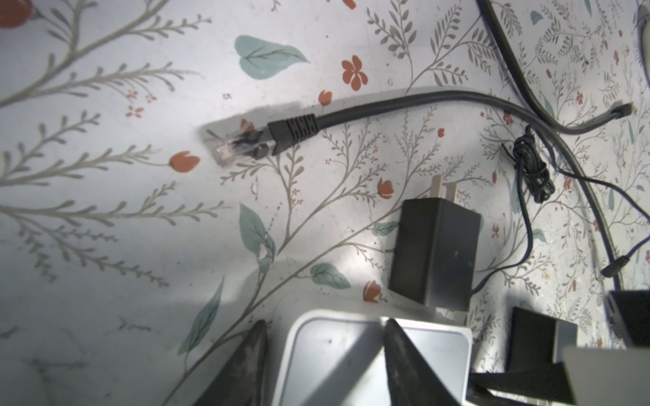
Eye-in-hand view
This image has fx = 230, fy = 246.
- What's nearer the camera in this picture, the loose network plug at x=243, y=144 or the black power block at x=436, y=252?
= loose network plug
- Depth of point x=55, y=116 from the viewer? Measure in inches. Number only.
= 2.9
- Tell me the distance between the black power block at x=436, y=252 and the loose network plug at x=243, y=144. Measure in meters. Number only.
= 0.097
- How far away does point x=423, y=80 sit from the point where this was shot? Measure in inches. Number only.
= 5.6
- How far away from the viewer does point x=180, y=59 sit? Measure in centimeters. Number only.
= 8.9
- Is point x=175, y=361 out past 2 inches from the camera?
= yes
